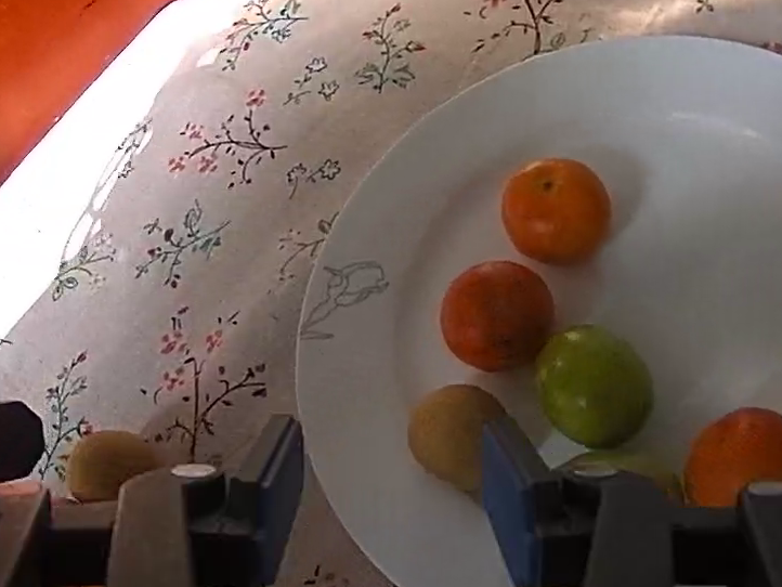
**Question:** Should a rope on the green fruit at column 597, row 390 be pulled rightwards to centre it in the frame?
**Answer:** no

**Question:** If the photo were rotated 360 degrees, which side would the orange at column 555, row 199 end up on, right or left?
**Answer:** right

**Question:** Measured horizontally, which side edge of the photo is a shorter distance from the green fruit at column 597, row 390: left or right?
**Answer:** right

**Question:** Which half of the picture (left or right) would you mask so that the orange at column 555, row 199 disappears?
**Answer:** right

